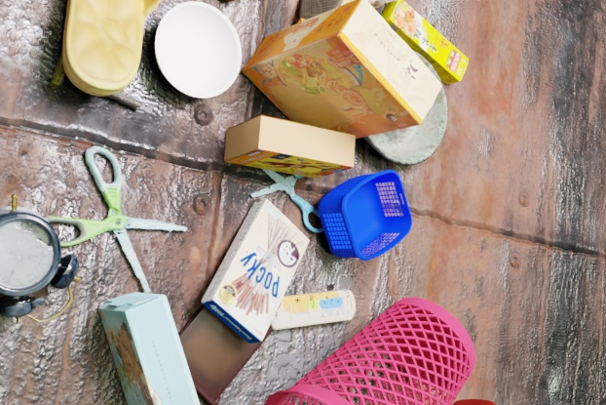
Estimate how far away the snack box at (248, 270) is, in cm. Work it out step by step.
Opposite edges: (285, 216), (226, 326)
Real size ≈ 14.5 cm
Size in pixels = √((285 − 226)² + (326 − 216)²) = 125 px
Focal length ≈ 890 px
Depth = focal length × real size / size in pixels = 890 × 14.5 / 125 = 103.2 cm
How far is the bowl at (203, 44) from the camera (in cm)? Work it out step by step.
Opposite edges: (198, 1), (198, 99)
Real size ≈ 11.2 cm
Size in pixels = 99 − 1 = 98 px
Depth = focal length × real size / size in pixels = 890 × 11.2 / 98 = 101.7 cm
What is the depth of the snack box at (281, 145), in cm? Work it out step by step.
Opposite edges: (225, 135), (355, 158)
Real size ≈ 15.5 cm
Size in pixels = √((355 − 225)² + (158 − 135)²) = 132 px
Depth = focal length × real size / size in pixels = 890 × 15.5 / 132 = 104.5 cm
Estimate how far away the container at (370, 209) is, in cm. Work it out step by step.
Opposite edges: (322, 230), (408, 205)
Real size ≈ 11.3 cm
Size in pixels = √((408 − 322)² + (230 − 205)²) = 90 px
Depth = focal length × real size / size in pixels = 890 × 11.3 / 90 = 111.7 cm
